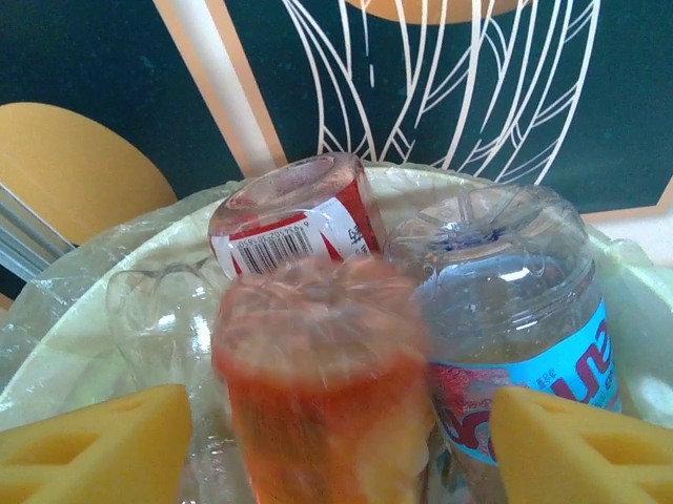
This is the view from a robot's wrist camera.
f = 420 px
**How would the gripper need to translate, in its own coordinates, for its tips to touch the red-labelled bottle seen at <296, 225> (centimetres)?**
Left 1.5 centimeters / up 1.6 centimeters / forward 6.7 centimeters.

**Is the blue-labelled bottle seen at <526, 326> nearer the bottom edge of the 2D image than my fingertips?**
No.

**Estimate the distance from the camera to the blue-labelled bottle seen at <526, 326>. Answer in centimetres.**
About 12.8 centimeters.

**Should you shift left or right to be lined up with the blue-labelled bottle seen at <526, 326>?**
Right.

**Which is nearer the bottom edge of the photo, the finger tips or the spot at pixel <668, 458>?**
The spot at pixel <668, 458>.

